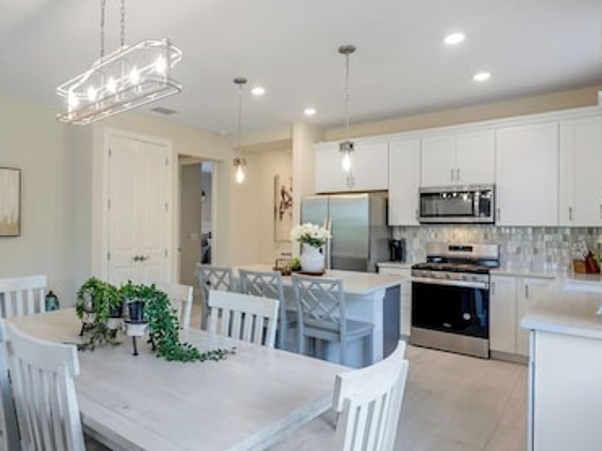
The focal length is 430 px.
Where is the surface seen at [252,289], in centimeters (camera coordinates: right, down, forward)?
(-40, 50, 336)

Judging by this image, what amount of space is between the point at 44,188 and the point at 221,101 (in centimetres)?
219

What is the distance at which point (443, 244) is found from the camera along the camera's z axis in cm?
541

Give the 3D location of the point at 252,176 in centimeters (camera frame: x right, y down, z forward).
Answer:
(-84, -80, 702)

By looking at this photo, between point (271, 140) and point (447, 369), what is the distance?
11.3ft

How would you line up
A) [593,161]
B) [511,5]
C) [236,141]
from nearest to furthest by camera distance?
[511,5], [593,161], [236,141]

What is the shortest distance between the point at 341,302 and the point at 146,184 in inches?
128

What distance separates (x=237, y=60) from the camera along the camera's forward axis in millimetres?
3500

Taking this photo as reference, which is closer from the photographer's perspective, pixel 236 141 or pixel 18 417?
pixel 18 417

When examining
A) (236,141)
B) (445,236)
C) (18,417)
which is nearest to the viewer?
(18,417)

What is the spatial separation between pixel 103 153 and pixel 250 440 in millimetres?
4263

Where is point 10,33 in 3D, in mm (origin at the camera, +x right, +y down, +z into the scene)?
(-2033, -1353, 2720)

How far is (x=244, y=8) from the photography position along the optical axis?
8.72ft

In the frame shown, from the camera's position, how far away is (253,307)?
2.25 m

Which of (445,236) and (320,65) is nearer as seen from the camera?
(320,65)

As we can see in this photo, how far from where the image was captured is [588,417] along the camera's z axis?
2071 mm

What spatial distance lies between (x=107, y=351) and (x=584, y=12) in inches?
135

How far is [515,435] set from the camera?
9.84 feet

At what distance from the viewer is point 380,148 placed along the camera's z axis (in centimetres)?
549

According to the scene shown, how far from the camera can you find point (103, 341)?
1967 mm

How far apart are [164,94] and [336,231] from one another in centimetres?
357

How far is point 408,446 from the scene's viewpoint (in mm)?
2755

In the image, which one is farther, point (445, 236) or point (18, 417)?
point (445, 236)
